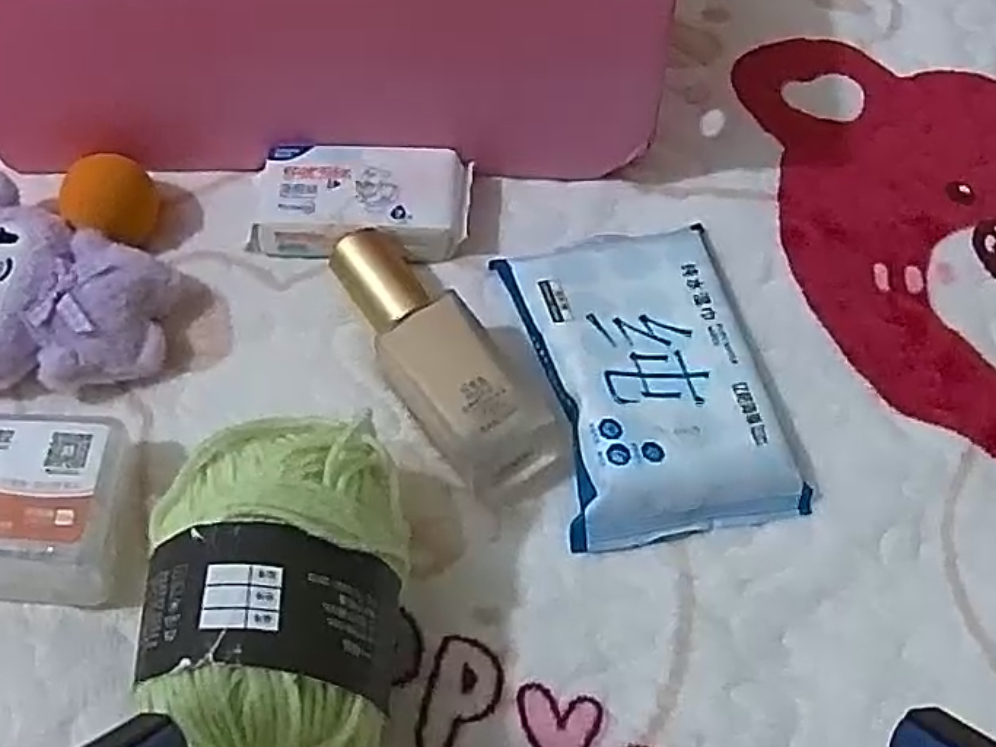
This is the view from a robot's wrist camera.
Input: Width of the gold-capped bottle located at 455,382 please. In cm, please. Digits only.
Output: 3.8
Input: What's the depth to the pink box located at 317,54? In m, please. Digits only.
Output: 0.373
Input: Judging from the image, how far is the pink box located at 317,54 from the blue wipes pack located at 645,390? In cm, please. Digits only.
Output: 17.2
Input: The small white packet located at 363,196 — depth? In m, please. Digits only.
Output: 0.410
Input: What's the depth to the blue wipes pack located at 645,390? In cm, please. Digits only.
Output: 37.6
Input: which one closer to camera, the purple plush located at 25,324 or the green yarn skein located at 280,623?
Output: green yarn skein
